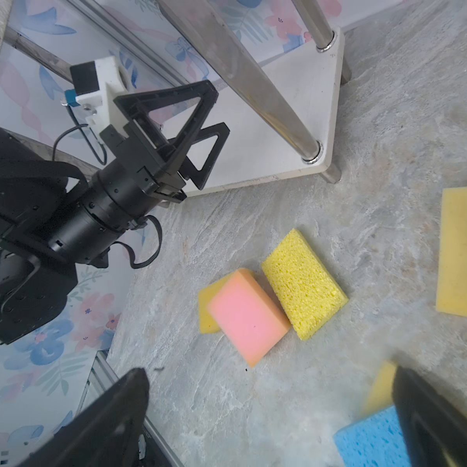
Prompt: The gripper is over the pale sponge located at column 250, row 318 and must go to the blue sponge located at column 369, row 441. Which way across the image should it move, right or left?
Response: right

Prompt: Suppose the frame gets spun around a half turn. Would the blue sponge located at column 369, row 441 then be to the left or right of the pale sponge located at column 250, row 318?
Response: left

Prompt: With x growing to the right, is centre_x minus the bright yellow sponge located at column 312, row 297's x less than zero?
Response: yes

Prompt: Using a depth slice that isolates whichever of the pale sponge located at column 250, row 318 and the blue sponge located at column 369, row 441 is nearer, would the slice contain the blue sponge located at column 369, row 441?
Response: yes

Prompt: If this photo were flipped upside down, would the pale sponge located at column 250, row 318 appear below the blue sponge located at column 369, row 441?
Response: yes

